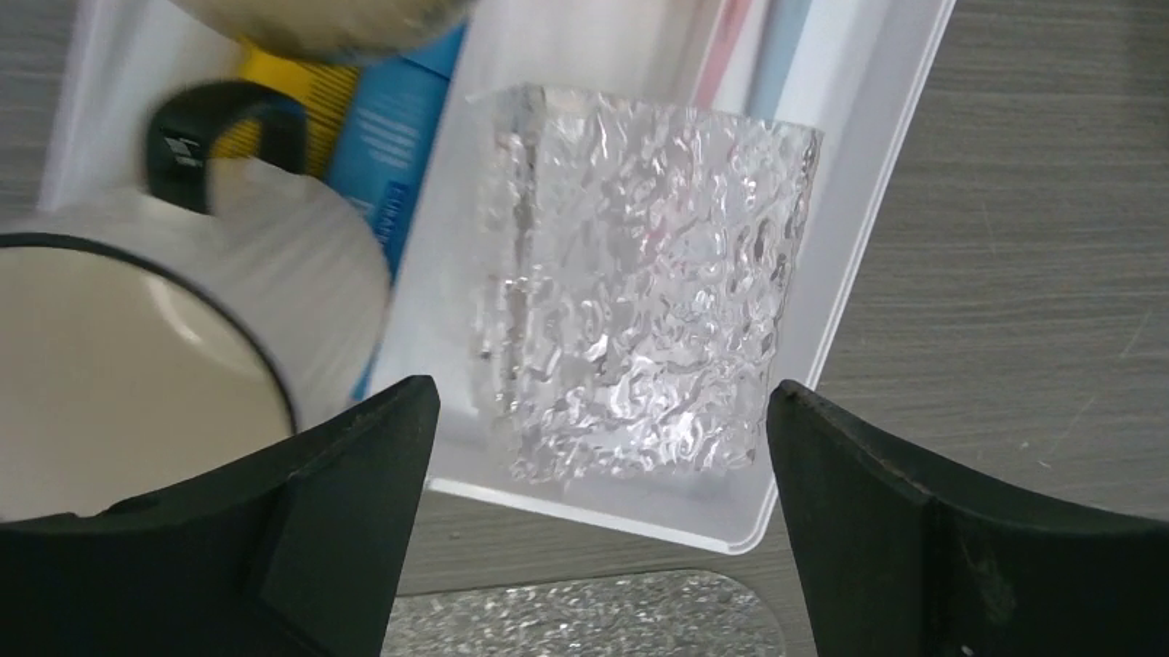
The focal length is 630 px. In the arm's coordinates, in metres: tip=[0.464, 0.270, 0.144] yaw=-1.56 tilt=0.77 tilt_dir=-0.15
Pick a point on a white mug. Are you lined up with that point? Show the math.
White mug: pixel (194, 289)
Going straight down, the gripper lands at: (578, 363)
Gap right in the picture ≈ -0.084 m
Gap up in the picture ≈ 0.026 m
Picture right, in the arm's axes = (cos(yaw), sin(yaw)) = (cos(-1.56), sin(-1.56)) = (0.011, -1.000)
Picture up, in the arm's axes = (-sin(yaw), cos(yaw)) = (1.000, 0.011)
Move = gap right · picture right + gap up · picture up = -0.084 · (0.011, -1.000) + 0.026 · (1.000, 0.011) = (0.025, 0.084) m
Target = tip + move = (0.464, 0.270) + (0.025, 0.084) = (0.489, 0.354) m
Distance to move = √(0.025² + 0.084²) = 0.088 m
Lined up (within 0.02 m)? 0.088 ≥ 0.02, so no
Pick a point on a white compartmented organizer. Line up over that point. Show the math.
White compartmented organizer: pixel (147, 50)
Going straight down, the gripper lands at: (578, 363)
Gap right in the picture ≈ -0.131 m
Gap up in the picture ≈ 0.097 m
Picture right, in the arm's axes = (cos(yaw), sin(yaw)) = (cos(-1.56), sin(-1.56)) = (0.011, -1.000)
Picture up, in the arm's axes = (-sin(yaw), cos(yaw)) = (1.000, 0.011)
Move = gap right · picture right + gap up · picture up = -0.131 · (0.011, -1.000) + 0.097 · (1.000, 0.011) = (0.096, 0.132) m
Target = tip + move = (0.464, 0.270) + (0.096, 0.132) = (0.560, 0.402) m
Distance to move = √(0.096² + 0.132²) = 0.163 m
Lined up before the move (within 0.02 m)? 0.163 ≥ 0.02, so no
